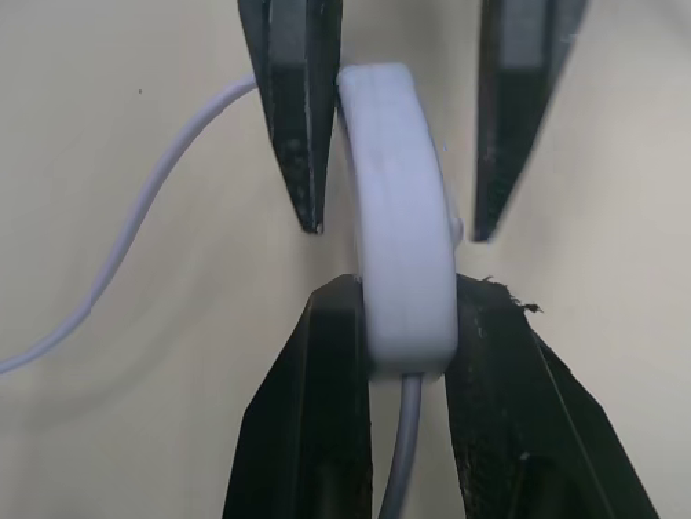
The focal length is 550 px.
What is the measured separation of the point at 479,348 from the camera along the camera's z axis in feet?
0.228

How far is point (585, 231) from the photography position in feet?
0.529

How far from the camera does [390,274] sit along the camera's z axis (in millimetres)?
75

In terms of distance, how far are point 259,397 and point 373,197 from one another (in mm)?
32

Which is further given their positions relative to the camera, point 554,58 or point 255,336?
point 255,336

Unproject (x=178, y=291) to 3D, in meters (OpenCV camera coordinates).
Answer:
(-0.058, 0.011, 0.191)

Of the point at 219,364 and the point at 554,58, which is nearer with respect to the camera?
the point at 554,58

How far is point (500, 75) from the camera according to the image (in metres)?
0.084

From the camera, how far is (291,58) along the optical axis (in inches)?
3.28

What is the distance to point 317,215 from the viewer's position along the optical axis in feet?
0.318

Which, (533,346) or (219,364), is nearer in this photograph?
(533,346)

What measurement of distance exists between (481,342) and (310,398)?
23 millimetres

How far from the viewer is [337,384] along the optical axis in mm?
67

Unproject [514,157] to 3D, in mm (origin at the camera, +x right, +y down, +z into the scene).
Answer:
(27, -17, 87)

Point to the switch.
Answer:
[397, 226]

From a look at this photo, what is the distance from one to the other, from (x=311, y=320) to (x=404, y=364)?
14 mm

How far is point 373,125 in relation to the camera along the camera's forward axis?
3.32 inches
